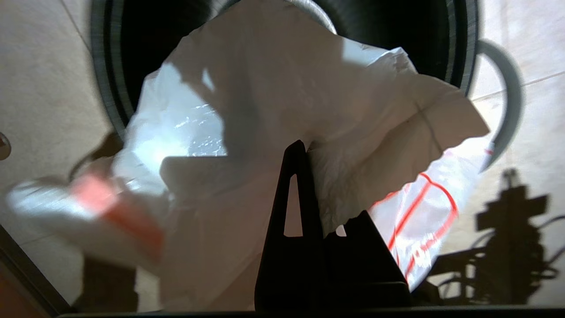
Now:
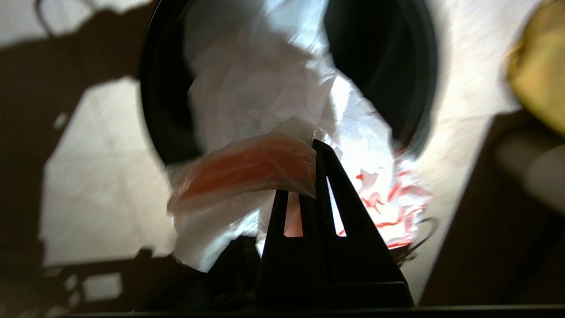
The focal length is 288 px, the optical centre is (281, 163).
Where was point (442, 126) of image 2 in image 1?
[537, 86]
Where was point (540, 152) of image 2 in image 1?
out of view
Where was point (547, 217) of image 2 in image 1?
out of view
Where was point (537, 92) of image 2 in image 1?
out of view
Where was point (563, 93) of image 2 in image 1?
out of view
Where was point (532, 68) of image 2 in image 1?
out of view
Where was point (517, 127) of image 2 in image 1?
out of view
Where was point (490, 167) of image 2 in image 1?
out of view
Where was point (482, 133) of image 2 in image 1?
out of view
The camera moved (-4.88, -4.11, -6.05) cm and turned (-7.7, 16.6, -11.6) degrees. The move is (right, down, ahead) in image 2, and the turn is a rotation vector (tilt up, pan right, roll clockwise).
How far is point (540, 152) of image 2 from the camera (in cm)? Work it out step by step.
Match in image 1: out of view, so can't triangulate
Depth ≈ 59.5 cm
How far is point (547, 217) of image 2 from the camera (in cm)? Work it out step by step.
Match in image 1: out of view, so can't triangulate
Depth ≈ 91.6 cm
